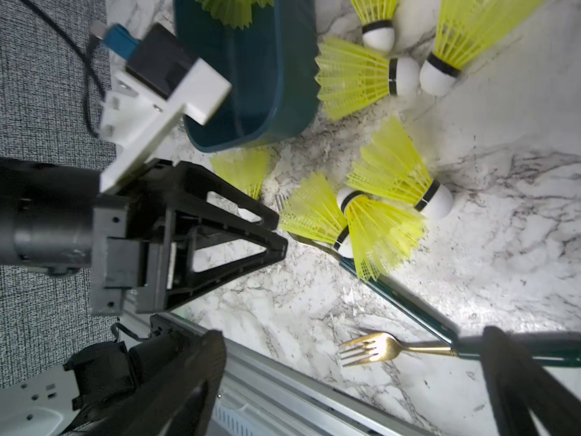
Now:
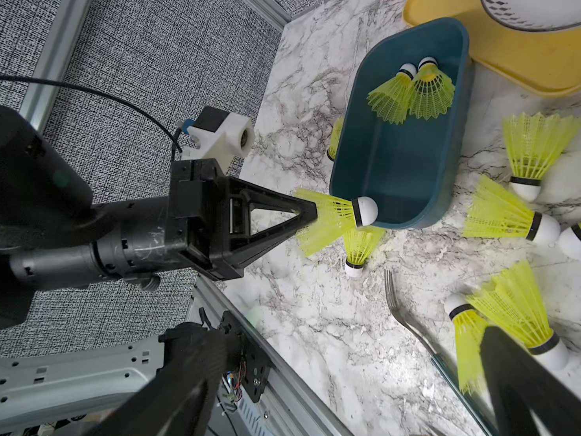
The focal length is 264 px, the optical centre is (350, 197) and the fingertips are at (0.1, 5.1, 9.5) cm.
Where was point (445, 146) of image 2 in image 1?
[277, 18]
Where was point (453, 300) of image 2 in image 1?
[341, 193]
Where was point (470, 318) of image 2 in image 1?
[358, 203]
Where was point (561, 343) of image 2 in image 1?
[443, 189]
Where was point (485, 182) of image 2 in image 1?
[330, 41]
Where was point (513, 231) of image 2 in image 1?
[375, 90]
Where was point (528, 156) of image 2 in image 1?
out of view
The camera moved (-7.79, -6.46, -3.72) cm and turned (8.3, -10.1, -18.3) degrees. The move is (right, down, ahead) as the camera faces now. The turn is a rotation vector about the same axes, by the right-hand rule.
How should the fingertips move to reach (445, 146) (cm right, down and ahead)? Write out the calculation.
Same point in image 1: (277, 18)
Lens distortion: small
Corrected for the turn = (277, 18) rotated by (-8.3, 10.1, 18.3) degrees = (376, 65)
Shift in y = 65 − 146 = -81 px
Pixels from centre = 65 − 197 = -132 px
Depth = (focal length × move down − pixels from centre × move ahead) ÷ shift = (264 × (-6.46) − (-132) × (-3.72)) ÷ (-81) = (-1705.44 − 491.04) ÷ (-81) = -2196.48 ÷ (-81) = 27.1 cm
Right of the camera ≈ 9.8 cm
Down from the camera ≈ -4.9 cm
Offset = (right, down, depth) − fingertips = (9.8, -4.9, 27.1) − (0.1, 5.1, 9.5) = (9.7, -10.0, 17.6) cm
If I closed now, would that point be between the fingertips? no
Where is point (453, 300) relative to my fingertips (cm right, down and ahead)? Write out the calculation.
Same point in image 1: (341, 193)
Lens distortion: small
Corrected for the turn = (341, 193) rotated by (-8.3, 10.1, 18.3) degrees = (383, 236)
Shift in x = 383 − 453 = -70 px
Pixels from centre = 383 − 350 = 33 px
Depth = (focal length × move right − pixels from centre × move ahead) ÷ shift = (264 × (-7.79) − 33 × (-3.72)) ÷ (-70) = (-2056.56 − (-122.76)) ÷ (-70) = -1933.8 ÷ (-70) = 27.6 cm
Right of the camera ≈ 10.8 cm
Down from the camera ≈ 10.1 cm
Offset = (right, down, depth) − fingertips = (10.8, 10.1, 27.6) − (0.1, 5.1, 9.5) = (10.7, 5.0, 18.1) cm
If I closed now, would that point be between the fingertips? no
